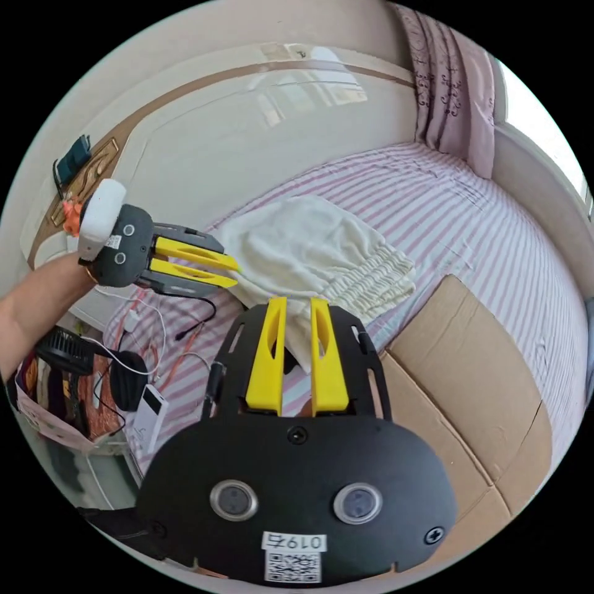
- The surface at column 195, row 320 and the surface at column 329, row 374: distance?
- Just about 46.6 centimetres.
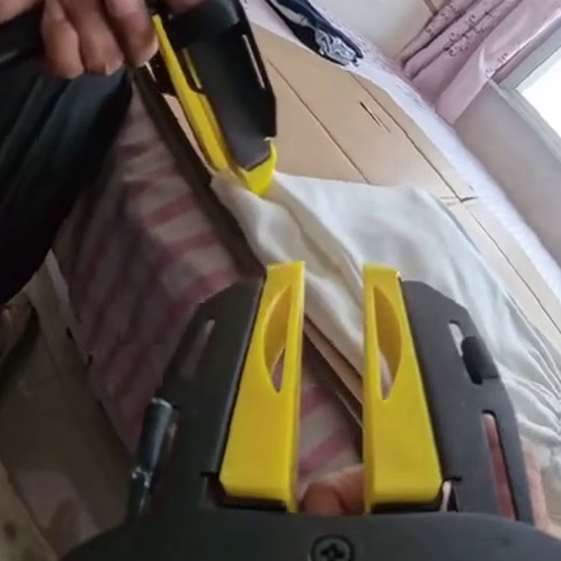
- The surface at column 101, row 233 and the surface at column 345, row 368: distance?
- Just about 29.2 centimetres.
